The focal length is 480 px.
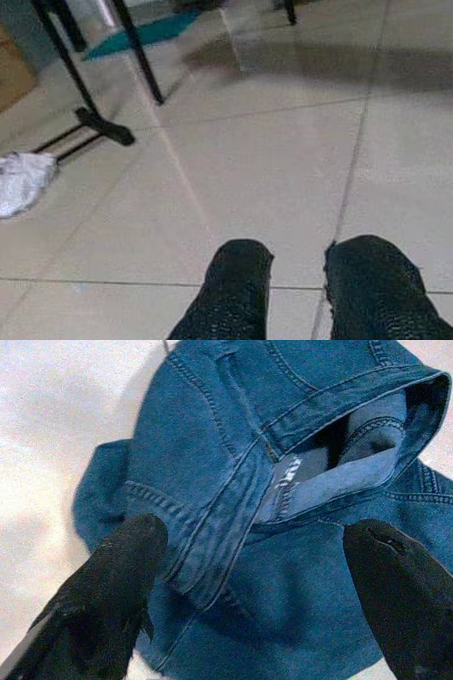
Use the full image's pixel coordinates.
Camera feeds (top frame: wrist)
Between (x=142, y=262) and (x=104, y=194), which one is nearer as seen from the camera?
(x=142, y=262)

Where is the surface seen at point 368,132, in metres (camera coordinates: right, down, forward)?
(0.291, -0.075, 0.963)

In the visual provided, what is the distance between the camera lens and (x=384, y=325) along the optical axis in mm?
64

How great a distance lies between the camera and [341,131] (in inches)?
39.34

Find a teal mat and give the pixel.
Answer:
[143, 34]

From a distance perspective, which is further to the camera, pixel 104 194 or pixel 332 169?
pixel 104 194

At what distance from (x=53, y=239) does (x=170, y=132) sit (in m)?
0.405

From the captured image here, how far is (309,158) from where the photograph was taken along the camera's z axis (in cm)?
95.7

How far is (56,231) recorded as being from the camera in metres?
1.051

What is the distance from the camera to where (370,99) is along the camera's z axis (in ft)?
3.503

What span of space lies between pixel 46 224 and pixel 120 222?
0.209 metres

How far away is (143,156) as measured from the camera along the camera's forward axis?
47.48 inches

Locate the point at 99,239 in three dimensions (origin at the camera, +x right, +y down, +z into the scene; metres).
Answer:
(-0.253, 0.140, 0.971)

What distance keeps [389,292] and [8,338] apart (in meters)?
0.887

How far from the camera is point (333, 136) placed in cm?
99.3

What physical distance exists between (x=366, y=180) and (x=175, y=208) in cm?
37.9

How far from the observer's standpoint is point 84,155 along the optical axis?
1.327 m
